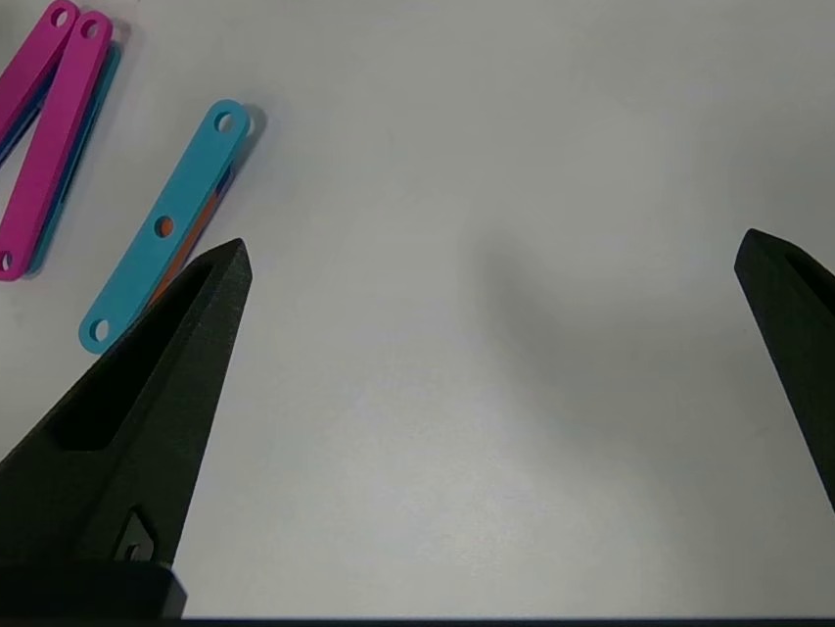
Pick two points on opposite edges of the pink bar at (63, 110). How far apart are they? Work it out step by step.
True span ≈ 12.9 cm
Opposite edges: (2, 281), (99, 13)
Apparent span = √((99 - 2)² + (281 - 13)²) = 285 px
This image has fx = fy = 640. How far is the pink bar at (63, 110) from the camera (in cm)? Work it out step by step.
Depth = focal length × true span / apparent span = 640 × 12.9 / 285 = 29.0 cm
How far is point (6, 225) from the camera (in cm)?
28.3
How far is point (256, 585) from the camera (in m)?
0.239
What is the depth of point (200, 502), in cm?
25.0
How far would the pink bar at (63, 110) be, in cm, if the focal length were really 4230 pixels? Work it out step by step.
Depth = focal length × true span / apparent span = 4230 × 12.9 / 285 = 191.5 cm
